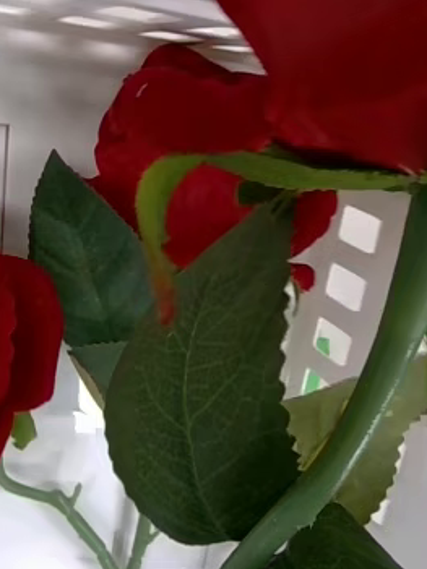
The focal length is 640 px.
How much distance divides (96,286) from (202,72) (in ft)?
0.246

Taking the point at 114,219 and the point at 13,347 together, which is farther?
the point at 114,219

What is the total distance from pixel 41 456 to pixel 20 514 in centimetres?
2.9

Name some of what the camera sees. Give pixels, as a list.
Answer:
- rose stem (359, 417)

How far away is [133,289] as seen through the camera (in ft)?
0.665

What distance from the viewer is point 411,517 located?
0.783ft

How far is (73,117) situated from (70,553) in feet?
0.629

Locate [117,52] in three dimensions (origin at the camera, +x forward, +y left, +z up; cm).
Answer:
(20.9, 3.2, 7.7)

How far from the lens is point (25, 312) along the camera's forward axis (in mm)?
176

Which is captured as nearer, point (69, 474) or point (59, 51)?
point (59, 51)

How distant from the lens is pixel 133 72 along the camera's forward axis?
0.701 feet

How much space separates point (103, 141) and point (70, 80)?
0.93 inches

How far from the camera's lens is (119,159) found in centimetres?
20.0

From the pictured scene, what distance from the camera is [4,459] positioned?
0.825 feet

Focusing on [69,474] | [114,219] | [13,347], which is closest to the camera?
[13,347]

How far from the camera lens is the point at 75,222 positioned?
0.200 m

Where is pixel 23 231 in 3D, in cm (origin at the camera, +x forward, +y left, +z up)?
(22.1, 6.6, 1.9)

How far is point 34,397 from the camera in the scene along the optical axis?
7.01 inches
